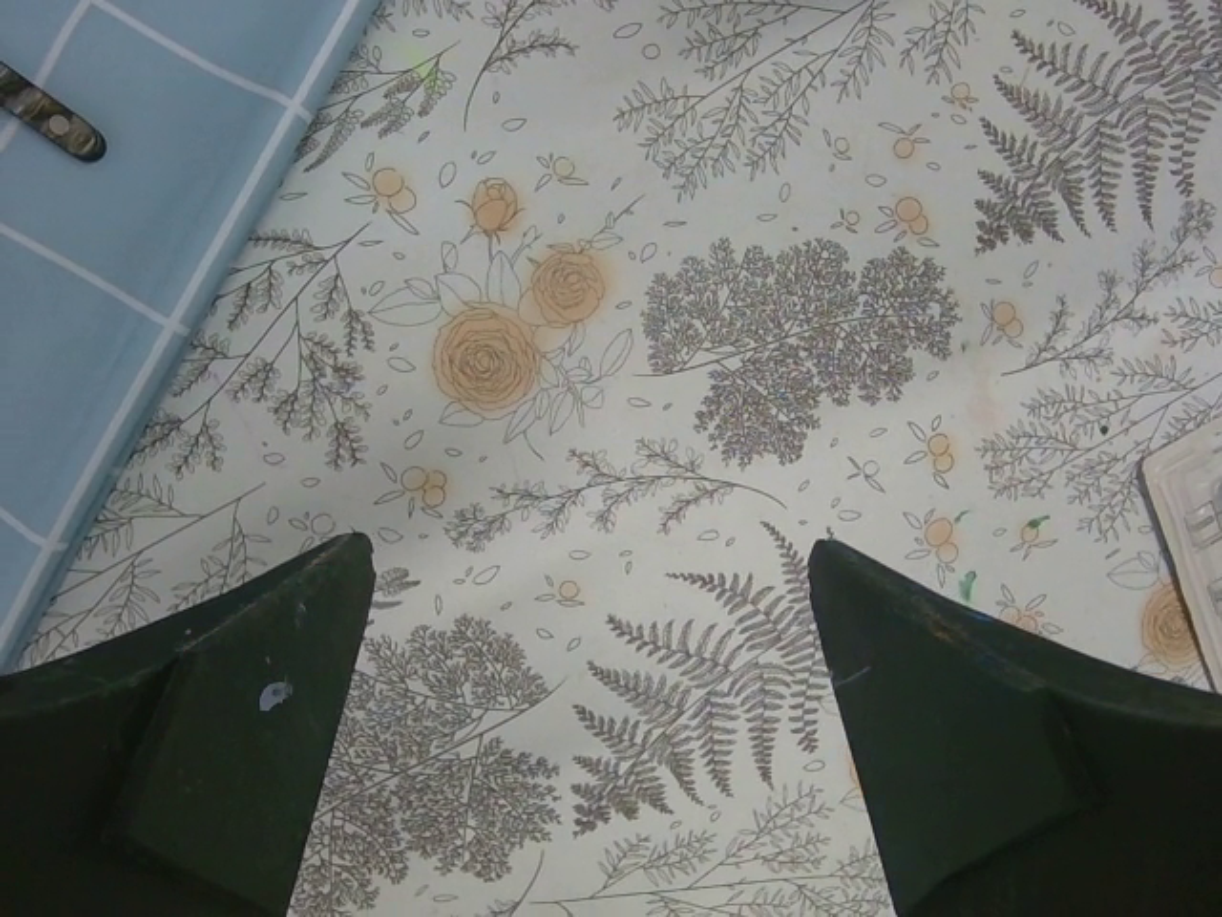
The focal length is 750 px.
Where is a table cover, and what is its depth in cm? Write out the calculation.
Pixel: (621, 300)
Edge pixels: (134, 458), (1138, 458)
Size in pixels = 1138 - 134 = 1004 px
Physical size ~ 40.4 cm
Depth = focal length * physical size / size in pixels = 750 * 40.4 / 1004 = 30.2 cm
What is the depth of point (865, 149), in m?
0.29
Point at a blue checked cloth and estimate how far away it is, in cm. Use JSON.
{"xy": [201, 90], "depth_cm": 25.0}
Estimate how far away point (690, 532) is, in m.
0.29
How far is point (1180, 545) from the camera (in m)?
0.33
